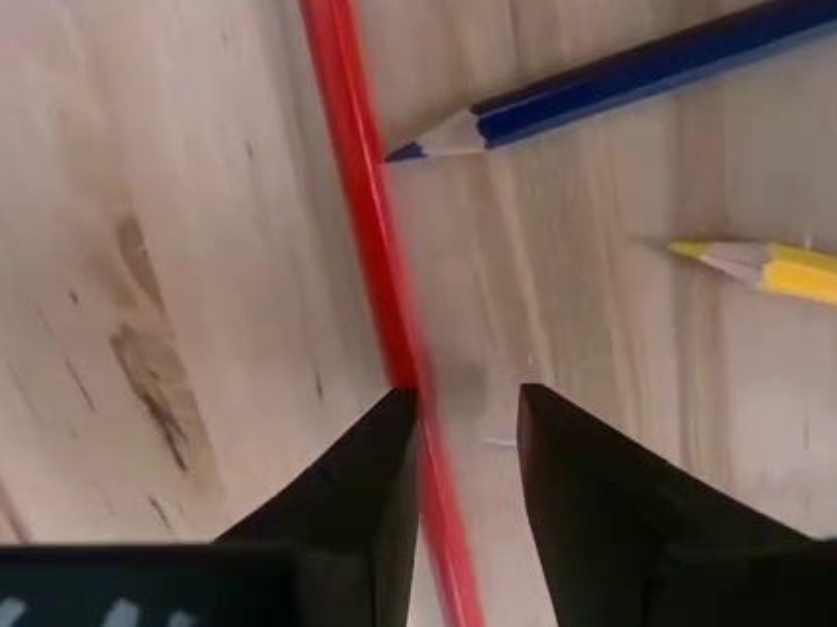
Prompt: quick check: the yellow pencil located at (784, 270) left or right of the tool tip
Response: right

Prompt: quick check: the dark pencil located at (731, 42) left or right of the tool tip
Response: right

